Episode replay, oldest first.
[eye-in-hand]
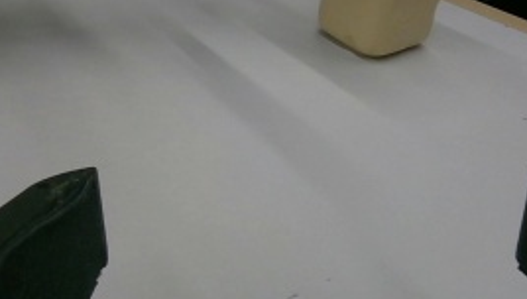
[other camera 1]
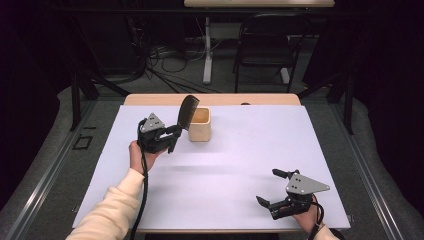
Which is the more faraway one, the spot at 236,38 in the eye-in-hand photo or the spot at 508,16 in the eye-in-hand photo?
The spot at 508,16 in the eye-in-hand photo.
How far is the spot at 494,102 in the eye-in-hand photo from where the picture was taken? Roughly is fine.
32 cm.
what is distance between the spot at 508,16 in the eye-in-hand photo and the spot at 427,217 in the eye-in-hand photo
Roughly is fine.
38 cm.
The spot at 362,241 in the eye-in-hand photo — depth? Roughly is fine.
21 cm.
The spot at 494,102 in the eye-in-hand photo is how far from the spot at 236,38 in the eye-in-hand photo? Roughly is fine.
22 cm.
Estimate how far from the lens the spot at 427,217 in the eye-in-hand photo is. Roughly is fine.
22 cm.
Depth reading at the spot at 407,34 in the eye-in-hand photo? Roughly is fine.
36 cm.
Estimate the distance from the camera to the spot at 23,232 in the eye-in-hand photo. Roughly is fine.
6 cm.
